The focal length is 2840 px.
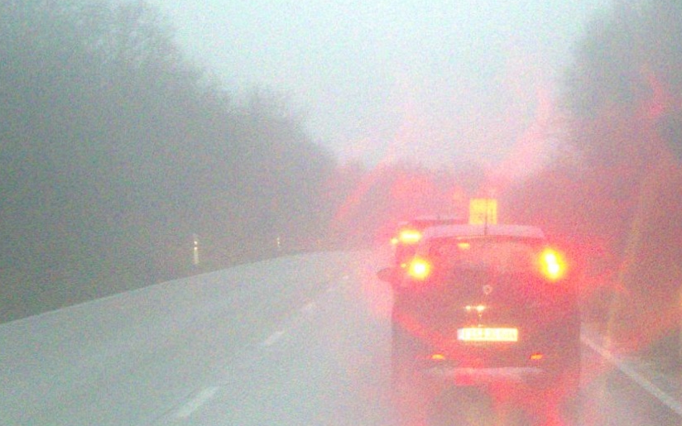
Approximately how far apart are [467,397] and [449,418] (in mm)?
235

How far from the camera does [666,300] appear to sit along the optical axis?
30908 millimetres

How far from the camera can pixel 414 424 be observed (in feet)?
77.9

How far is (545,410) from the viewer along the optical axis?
78.0ft

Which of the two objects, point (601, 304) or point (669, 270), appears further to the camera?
point (669, 270)

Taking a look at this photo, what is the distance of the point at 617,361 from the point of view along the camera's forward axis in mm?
23680

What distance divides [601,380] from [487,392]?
0.96 meters

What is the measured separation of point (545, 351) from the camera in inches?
936

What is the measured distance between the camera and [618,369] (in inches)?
933

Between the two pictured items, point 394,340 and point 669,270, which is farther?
point 669,270

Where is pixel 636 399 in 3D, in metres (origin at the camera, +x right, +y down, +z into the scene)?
(2.47, 1.55, 23.64)

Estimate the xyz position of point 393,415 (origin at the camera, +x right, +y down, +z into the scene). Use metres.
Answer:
(0.44, 1.69, 23.76)

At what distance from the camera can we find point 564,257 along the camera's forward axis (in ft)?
79.0

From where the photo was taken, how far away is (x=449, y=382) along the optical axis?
78.0 ft

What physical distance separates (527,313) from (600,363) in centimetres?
75

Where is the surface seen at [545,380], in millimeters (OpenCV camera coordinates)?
(1711, 1394, 23791)

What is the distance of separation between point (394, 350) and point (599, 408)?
1.79 metres

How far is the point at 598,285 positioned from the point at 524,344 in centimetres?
79

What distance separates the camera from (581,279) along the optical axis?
78.7 feet

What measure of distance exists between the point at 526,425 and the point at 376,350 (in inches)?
55.9
